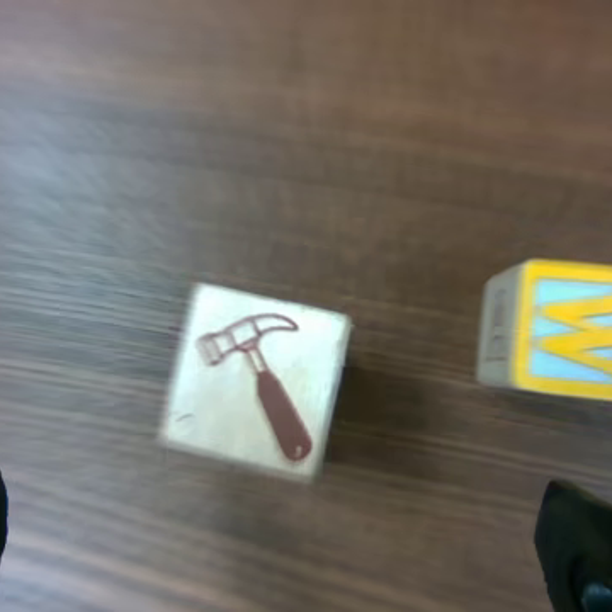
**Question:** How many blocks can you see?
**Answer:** You can see two blocks.

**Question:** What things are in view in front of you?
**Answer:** There is a block with a hammer picture, a block with a yellow-bordered light blue face, a brown wood-grain surface, and dark gripper parts at the edges.

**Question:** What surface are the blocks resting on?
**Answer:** A dark wood-grain surface

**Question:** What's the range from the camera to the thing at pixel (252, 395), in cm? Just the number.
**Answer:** 9.8

